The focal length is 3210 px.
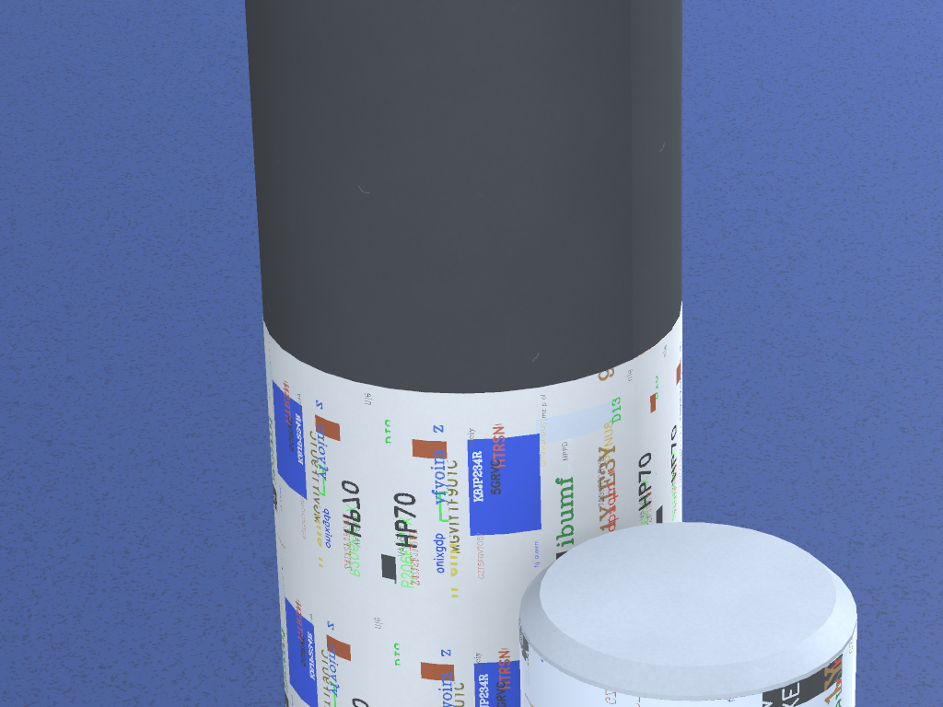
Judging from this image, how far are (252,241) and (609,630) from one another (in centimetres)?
51.5

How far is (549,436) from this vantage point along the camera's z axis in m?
0.641

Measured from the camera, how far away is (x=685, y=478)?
93.8cm

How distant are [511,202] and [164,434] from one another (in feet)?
1.225

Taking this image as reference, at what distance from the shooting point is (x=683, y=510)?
92.0 cm

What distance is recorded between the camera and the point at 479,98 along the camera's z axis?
0.609m

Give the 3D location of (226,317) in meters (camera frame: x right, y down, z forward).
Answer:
(-0.081, -0.012, 1.052)

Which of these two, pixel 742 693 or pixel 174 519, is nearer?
pixel 742 693

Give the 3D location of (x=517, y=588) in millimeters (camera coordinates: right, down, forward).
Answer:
(9, 48, 654)

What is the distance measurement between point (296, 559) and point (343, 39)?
0.123m

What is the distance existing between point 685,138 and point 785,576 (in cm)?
57.2

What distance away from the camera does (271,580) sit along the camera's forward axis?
2.916 feet

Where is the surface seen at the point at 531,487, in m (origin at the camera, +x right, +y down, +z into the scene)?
(0.012, 0.027, 0.645)

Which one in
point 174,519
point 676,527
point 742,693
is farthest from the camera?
point 174,519

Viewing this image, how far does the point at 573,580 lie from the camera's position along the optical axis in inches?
24.89

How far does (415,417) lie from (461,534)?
27 mm

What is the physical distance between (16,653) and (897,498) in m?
0.256

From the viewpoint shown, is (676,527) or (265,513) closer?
(676,527)

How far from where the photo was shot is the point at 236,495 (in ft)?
3.070

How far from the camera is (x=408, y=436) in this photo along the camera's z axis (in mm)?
641

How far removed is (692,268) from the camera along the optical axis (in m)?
1.079

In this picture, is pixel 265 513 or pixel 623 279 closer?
pixel 623 279

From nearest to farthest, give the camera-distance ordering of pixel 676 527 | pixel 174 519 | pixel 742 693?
pixel 742 693, pixel 676 527, pixel 174 519
